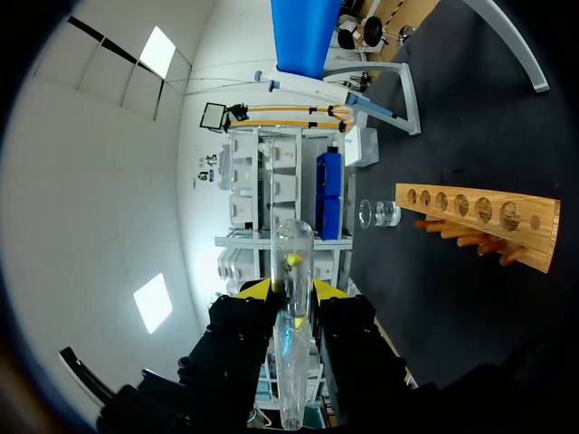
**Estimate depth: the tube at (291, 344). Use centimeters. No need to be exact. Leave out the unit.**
11

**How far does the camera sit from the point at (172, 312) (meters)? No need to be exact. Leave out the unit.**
2.03

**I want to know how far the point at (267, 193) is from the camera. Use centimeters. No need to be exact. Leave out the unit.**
223

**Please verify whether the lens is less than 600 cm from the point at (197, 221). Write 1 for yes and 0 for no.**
1

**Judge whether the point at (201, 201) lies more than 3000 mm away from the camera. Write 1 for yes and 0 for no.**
0

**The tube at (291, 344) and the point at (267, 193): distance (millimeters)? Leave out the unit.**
2167

